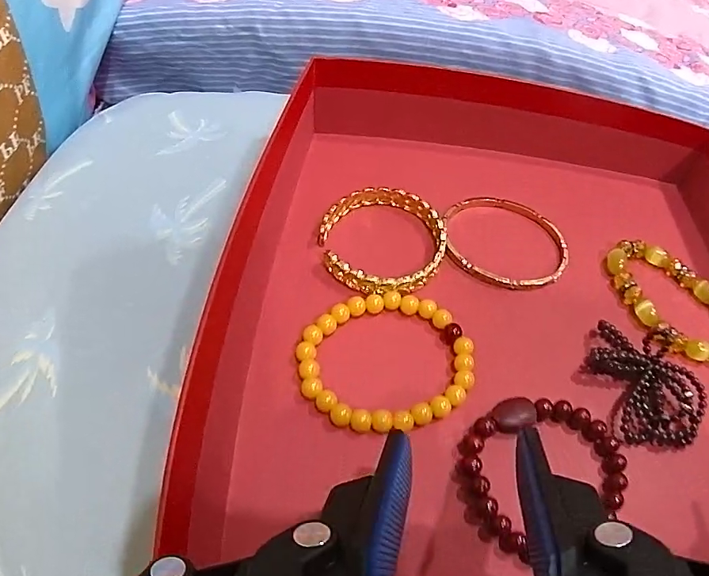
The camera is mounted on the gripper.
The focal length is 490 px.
Input: what's the gap in depth from the spot at pixel (479, 494) to the spot at pixel (643, 245)
(Unit: cm) Just the number.
Output: 6.6
Input: what's the gap in depth from the spot at pixel (600, 276) to the spot at pixel (371, 169)
(Unit: cm) Just the number.
Output: 4.0
Input: what's the gap in depth from the spot at pixel (585, 527) to the spot at pixel (556, 423)
(Unit: cm) Just the number.
Output: 9.0
Input: Kindly provide the distance between the spot at pixel (643, 245) and the spot at pixel (479, 494). (Unit: cm) Just the number.
Output: 15.4
Input: The spot at pixel (371, 169) from the spot at pixel (585, 527), distance in cm? Just the number.
Output: 20.7
Input: At what distance from the camera does the spot at pixel (567, 134) appear in cm? Just the number.
Output: 24.7
Input: The spot at pixel (567, 134) from the spot at pixel (600, 276), distance in cm? Just the number.
Output: 9.1
